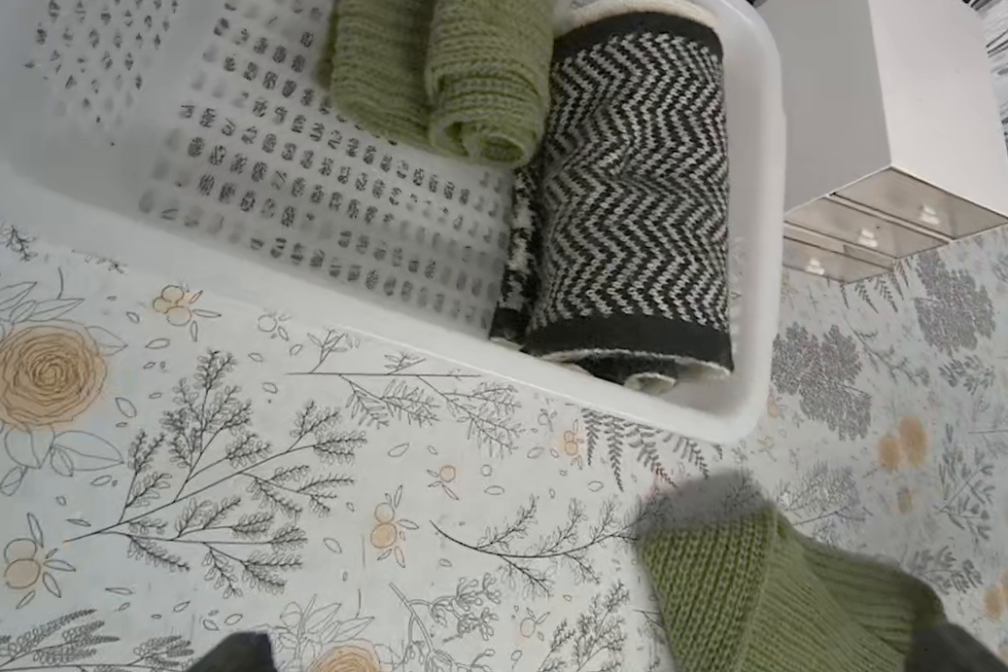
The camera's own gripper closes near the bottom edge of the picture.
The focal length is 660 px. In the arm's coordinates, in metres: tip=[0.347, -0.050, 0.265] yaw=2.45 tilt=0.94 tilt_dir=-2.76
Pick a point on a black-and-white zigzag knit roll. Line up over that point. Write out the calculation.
Black-and-white zigzag knit roll: pixel (632, 155)
Where the gripper would land: (277, 559)
Gap right in the image ≈ 0.143 m
Gap up in the image ≈ 0.195 m
Image right, in the arm's axes = (cos(yaw), sin(yaw)) = (cos(2.45), sin(2.45)) = (-0.770, 0.638)
Image up, in the arm's axes = (-sin(yaw), cos(yaw)) = (-0.638, -0.770)
Move = gap right · image right + gap up · image up = 0.143 · (-0.770, 0.638) + 0.195 · (-0.638, -0.770) = (-0.235, -0.059) m
New position = tip + move = (0.347, -0.050) + (-0.235, -0.059) = (0.112, -0.109) m
Length of the move = √((-0.235)² + (-0.059)²) = 0.242 m
Lined up already (within 0.02 m)? 0.242 ≥ 0.02, so no
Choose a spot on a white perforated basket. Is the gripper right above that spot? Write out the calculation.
White perforated basket: pixel (139, 126)
Where the gripper would land: (277, 559)
Gap right in the image ≈ -0.085 m
Gap up in the image ≈ 0.181 m
Image right, in the arm's axes = (cos(yaw), sin(yaw)) = (cos(2.45), sin(2.45)) = (-0.770, 0.638)
Image up, in the arm's axes = (-sin(yaw), cos(yaw)) = (-0.638, -0.770)
Move = gap right · image right + gap up · image up = -0.085 · (-0.770, 0.638) + 0.181 · (-0.638, -0.770) = (-0.050, -0.194) m
New position = tip + move = (0.347, -0.050) + (-0.050, -0.194) = (0.297, -0.244) m
Length of the move = √((-0.050)² + (-0.194)²) = 0.200 m
Lined up (within 0.02 m)? 0.200 ≥ 0.02, so no
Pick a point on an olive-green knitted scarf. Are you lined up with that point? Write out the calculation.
Olive-green knitted scarf: pixel (794, 621)
Where the gripper would land: (277, 559)
Gap right in the image ≈ 0.324 m
Gap up in the image ≈ -0.046 m
Image right, in the arm's axes = (cos(yaw), sin(yaw)) = (cos(2.45), sin(2.45)) = (-0.770, 0.638)
Image up, in the arm's axes = (-sin(yaw), cos(yaw)) = (-0.638, -0.770)
Move = gap right · image right + gap up · image up = 0.324 · (-0.770, 0.638) + (-0.046) · (-0.638, -0.770) = (-0.220, 0.242) m
New position = tip + move = (0.347, -0.050) + (-0.220, 0.242) = (0.127, 0.192) m
Length of the move = √((-0.220)² + 0.242²) = 0.327 m
Lined up (within 0.02 m)? 0.327 ≥ 0.02, so no
